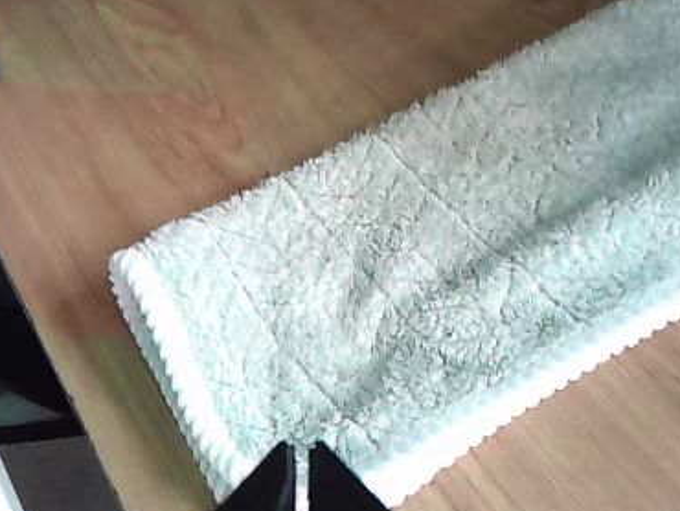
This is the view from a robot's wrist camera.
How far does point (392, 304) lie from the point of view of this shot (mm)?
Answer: 300 millimetres
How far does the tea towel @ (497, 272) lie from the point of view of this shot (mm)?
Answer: 299 millimetres
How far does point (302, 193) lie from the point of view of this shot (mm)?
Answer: 332 millimetres
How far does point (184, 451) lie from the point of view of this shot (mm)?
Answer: 285 millimetres
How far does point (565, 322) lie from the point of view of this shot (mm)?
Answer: 287 millimetres
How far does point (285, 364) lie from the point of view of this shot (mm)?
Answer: 288 millimetres
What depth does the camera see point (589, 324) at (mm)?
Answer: 285 millimetres
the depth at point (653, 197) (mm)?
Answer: 305 millimetres
